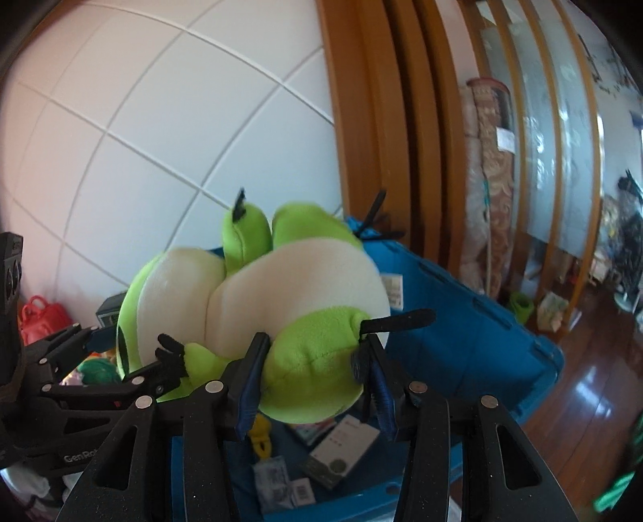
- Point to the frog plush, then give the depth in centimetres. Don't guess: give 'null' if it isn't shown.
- (x=281, y=305), 11.8 centimeters
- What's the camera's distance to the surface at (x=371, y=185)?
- 72.4 centimeters
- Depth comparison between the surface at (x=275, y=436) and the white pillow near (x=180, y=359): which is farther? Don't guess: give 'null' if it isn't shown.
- null
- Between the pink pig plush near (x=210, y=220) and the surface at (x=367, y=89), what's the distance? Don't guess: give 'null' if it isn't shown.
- null
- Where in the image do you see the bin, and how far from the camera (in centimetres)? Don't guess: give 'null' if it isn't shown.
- (x=462, y=321), 28.2 centimeters
